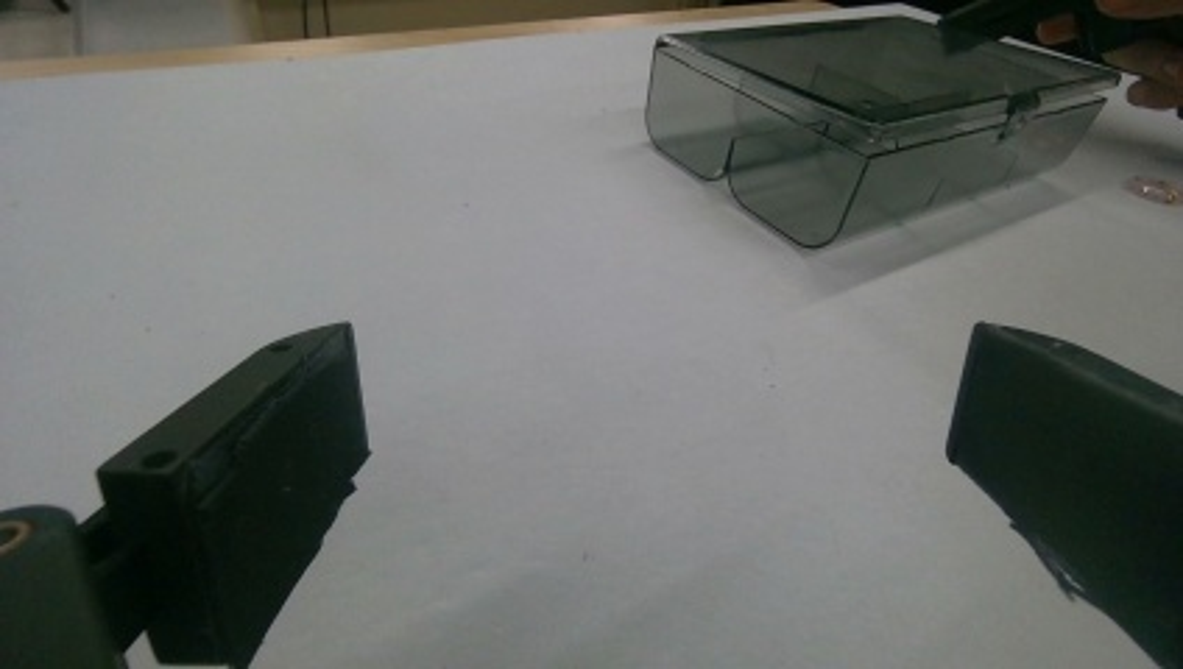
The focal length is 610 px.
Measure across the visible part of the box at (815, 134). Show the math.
Real span ≈ 21.3 cm
Opposite edges: (655, 147), (1098, 112)
Span in the image = √((1098 - 655)² + (147 - 112)²) = 444 px
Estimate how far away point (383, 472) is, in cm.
14.5
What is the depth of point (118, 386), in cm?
15.7
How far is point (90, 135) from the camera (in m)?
0.261
